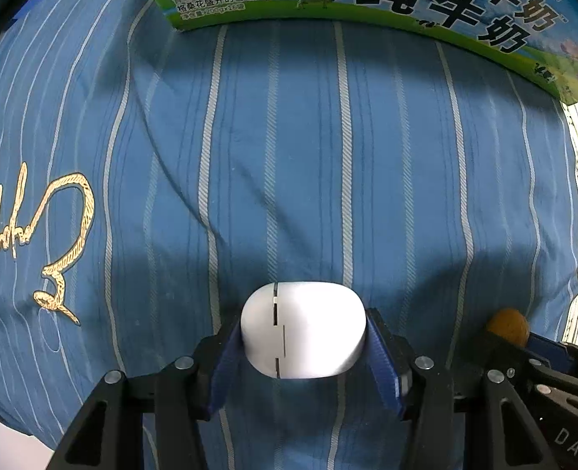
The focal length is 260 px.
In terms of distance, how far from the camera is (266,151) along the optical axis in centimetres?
9.9

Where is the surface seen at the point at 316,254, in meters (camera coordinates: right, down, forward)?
(0.011, 0.008, 0.099)

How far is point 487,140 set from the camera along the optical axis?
96mm

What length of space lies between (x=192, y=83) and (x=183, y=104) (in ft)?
0.039

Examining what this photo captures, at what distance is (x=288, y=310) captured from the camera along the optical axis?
9.2 cm

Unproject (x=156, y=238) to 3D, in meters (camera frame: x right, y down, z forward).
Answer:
(-0.058, 0.001, 0.100)

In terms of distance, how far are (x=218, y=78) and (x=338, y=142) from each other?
0.206 feet

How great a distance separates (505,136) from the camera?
0.314 feet

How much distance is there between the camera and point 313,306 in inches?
3.66

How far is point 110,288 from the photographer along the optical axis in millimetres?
102

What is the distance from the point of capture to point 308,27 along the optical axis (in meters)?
0.097

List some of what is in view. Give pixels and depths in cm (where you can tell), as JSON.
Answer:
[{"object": "gold scrawl", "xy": [75, 253]}, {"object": "milk carton box", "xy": [383, 0]}, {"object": "white case", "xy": [302, 330], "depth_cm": 9.1}, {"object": "blue striped sheet", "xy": [300, 171], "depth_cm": 9.9}]

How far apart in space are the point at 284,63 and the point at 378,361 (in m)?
0.128

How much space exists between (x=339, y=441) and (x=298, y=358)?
0.070m

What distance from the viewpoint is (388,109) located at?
97 mm
